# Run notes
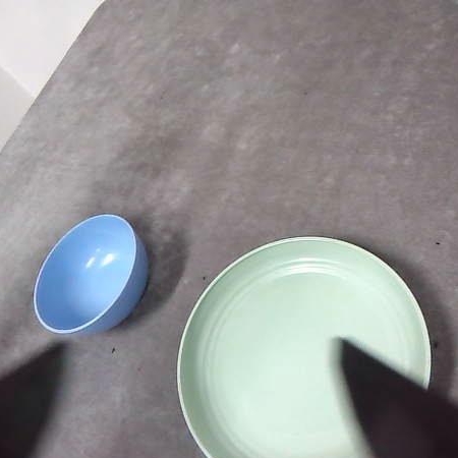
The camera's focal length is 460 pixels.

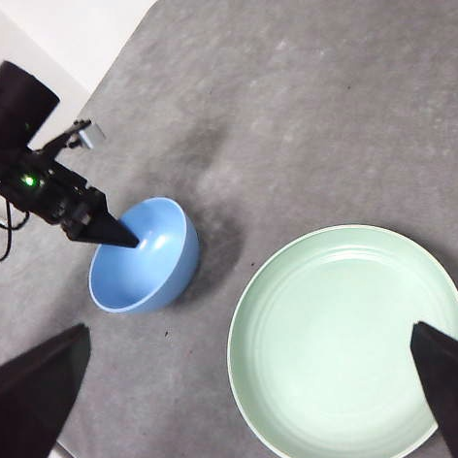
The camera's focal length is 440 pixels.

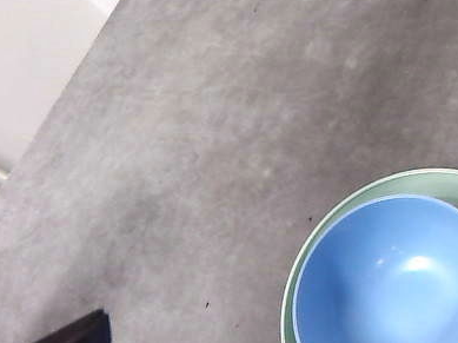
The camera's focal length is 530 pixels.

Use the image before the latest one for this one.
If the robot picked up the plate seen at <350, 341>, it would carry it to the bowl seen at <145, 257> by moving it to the left in the frame.
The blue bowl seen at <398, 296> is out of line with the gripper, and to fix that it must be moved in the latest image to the left.
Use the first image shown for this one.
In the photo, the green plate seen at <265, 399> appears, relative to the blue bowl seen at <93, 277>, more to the right.
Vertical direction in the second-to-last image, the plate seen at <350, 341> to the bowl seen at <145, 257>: up.
